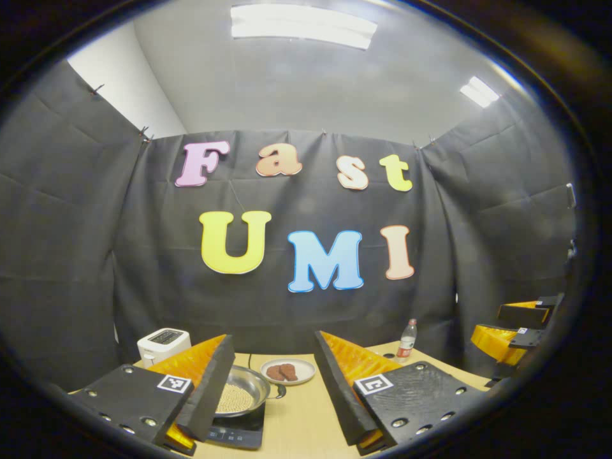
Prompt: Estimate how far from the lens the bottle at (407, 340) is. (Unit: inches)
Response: 25.3 in or so.

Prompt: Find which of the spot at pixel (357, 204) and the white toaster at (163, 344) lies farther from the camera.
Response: The spot at pixel (357, 204) is the more distant one.

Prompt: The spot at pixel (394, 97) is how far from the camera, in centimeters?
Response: Its depth is about 181.7 cm.

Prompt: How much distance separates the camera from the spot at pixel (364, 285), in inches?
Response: The spot at pixel (364, 285) sits about 38.4 in away.

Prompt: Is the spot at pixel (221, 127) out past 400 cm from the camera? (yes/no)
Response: no

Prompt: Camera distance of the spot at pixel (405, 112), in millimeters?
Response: 2001 mm from the camera.

